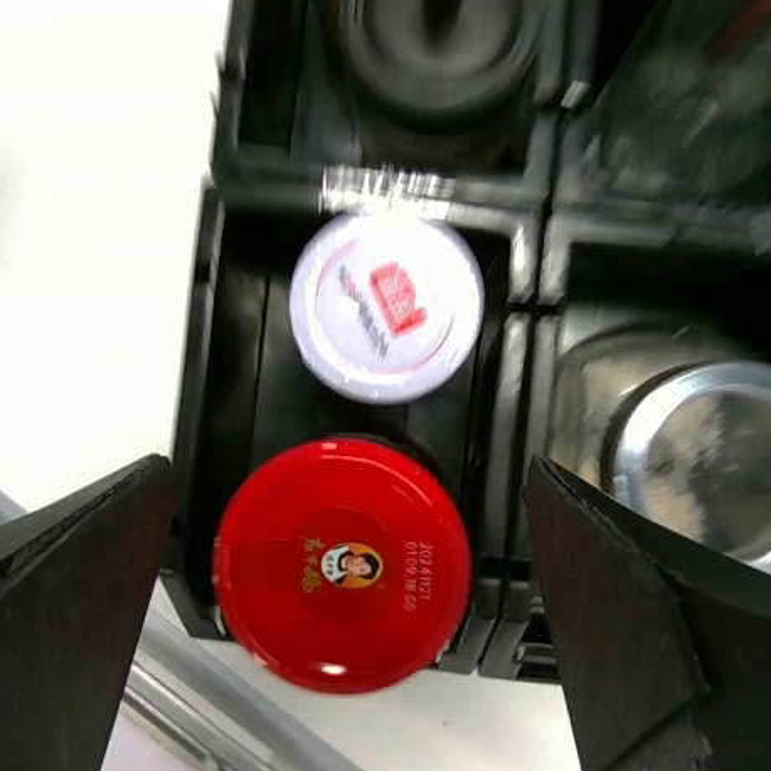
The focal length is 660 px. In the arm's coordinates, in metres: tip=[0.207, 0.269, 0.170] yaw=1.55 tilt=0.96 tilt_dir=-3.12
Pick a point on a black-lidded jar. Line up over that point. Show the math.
Black-lidded jar: pixel (440, 37)
Going straight down, the gripper lands at: (355, 470)
Error right in the picture: about 0.022 m
Error up in the picture: about 0.130 m
Picture right, in the arm's axes = (cos(yaw), sin(yaw)) = (cos(1.55), sin(1.55)) = (0.021, 1.000)
Picture up, in the arm's axes = (-sin(yaw), cos(yaw)) = (-1.000, 0.021)
Move = error right * picture right + error up * picture up = 0.022 * (0.021, 1.000) + 0.130 * (-1.000, 0.021) = (-0.130, 0.025) m
Target = tip + move = (0.207, 0.269) + (-0.130, 0.025) = (0.077, 0.294) m
Length of the move = sqrt((-0.130)^2 + 0.025^2) = 0.132 m
Lined up to begin with (within 0.02 m)? 0.132 >= 0.02, so no
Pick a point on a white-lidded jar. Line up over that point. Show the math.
White-lidded jar: pixel (388, 307)
Going straight down, the gripper lands at: (355, 470)
Error right in the picture: about 0.006 m
Error up in the picture: about 0.050 m
Picture right, in the arm's axes = (cos(yaw), sin(yaw)) = (cos(1.55), sin(1.55)) = (0.021, 1.000)
Picture up, in the arm's axes = (-sin(yaw), cos(yaw)) = (-1.000, 0.021)
Move = error right * picture right + error up * picture up = 0.006 * (0.021, 1.000) + 0.050 * (-1.000, 0.021) = (-0.050, 0.007) m
Target = tip + move = (0.207, 0.269) + (-0.050, 0.007) = (0.157, 0.276) m
Length of the move = sqrt((-0.050)^2 + 0.007^2) = 0.050 m
Lined up to begin with (within 0.02 m)? 0.050 >= 0.02, so no
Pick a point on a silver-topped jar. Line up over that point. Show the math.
Silver-topped jar: pixel (729, 440)
Going straight down, the gripper lands at: (355, 470)
Error right in the picture: about 0.110 m
Error up in the picture: about 0.008 m
Picture right, in the arm's axes = (cos(yaw), sin(yaw)) = (cos(1.55), sin(1.55)) = (0.021, 1.000)
Picture up, in the arm's axes = (-sin(yaw), cos(yaw)) = (-1.000, 0.021)
Move = error right * picture right + error up * picture up = 0.110 * (0.021, 1.000) + 0.008 * (-1.000, 0.021) = (-0.006, 0.110) m
Target = tip + move = (0.207, 0.269) + (-0.006, 0.110) = (0.201, 0.379) m
Length of the move = sqrt((-0.006)^2 + 0.110^2) = 0.110 m
Lined up to begin with (within 0.02 m)? 0.110 >= 0.02, so no
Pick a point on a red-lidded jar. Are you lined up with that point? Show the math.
Red-lidded jar: pixel (344, 563)
Going straight down, the gripper lands at: (355, 470)
Error right in the picture: about -0.004 m
Error up in the picture: about -0.023 m
Picture right, in the arm's axes = (cos(yaw), sin(yaw)) = (cos(1.55), sin(1.55)) = (0.021, 1.000)
Picture up, in the arm's axes = (-sin(yaw), cos(yaw)) = (-1.000, 0.021)
Move = error right * picture right + error up * picture up = -0.004 * (0.021, 1.000) + (-0.023) * (-1.000, 0.021) = (0.023, -0.004) m
Target = tip + move = (0.207, 0.269) + (0.023, -0.004) = (0.230, 0.265) m
Length of the move = sqrt(0.023^2 + (-0.004)^2) = 0.023 m
Lined up (within 0.02 m)? 0.023 >= 0.02, so no
